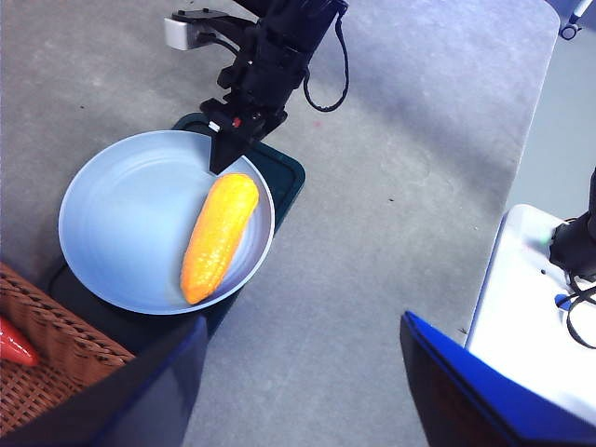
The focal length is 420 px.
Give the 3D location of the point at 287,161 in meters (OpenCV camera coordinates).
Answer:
(-0.021, -0.074, 0.498)

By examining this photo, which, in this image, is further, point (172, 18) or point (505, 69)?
point (505, 69)

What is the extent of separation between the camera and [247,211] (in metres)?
0.442

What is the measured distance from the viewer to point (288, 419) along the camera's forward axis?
1.240ft

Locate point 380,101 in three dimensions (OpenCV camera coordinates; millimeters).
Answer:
(102, -167, 574)

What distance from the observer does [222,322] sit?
0.408 metres

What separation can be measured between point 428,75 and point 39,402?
1.952ft

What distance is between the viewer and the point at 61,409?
76 mm

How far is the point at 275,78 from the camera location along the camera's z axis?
15.15 inches

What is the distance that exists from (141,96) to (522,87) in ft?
1.754

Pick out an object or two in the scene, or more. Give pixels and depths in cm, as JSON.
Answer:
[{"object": "flat black tray", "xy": [279, 173], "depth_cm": 49.2}, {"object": "light-blue plate", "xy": [130, 214], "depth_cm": 44.1}, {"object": "carrot", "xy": [14, 344], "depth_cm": 34.2}, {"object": "brown wicker basket", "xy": [46, 373], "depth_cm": 35.6}, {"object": "orange-yellow corn", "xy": [218, 237], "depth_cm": 41.6}]

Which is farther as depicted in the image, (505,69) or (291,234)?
(505,69)

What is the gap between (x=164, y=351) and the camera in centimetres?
9.8

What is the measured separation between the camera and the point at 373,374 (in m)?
0.407

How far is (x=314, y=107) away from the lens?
549mm

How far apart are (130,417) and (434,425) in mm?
66

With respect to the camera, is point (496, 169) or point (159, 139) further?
point (496, 169)

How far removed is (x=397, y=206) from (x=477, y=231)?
0.099 m
